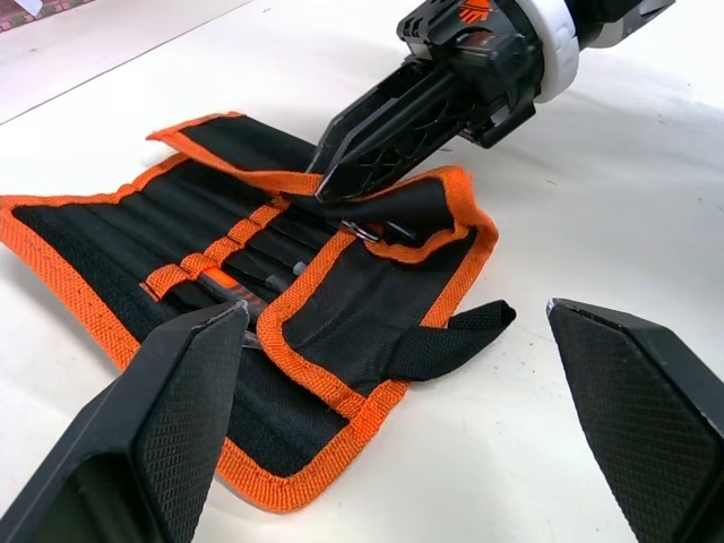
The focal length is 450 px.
**camera to the surface at (117, 80) distance pls
A rough figure will do.**
272 millimeters from the camera.

**Need depth of the surface at (491, 348) from the camera. A rough figure will do.**
165 millimeters or so.

**Range to the surface at (69, 436)? A rough figure will do.**
Maybe 57 millimeters.

**The surface at (481, 364) is how far from the camera? A rough figure will do.**
161 millimeters or so.

**Let me know the depth of the surface at (325, 416). A rough figure will do.**
144 millimeters.

**Give an estimate of the distance between the surface at (481, 364) and the surface at (664, 475). A rough figure will do.**
The distance is about 96 millimeters.

**is the surface at (110, 230) further away than 100 millimeters from cam
(Y/N)**
Y

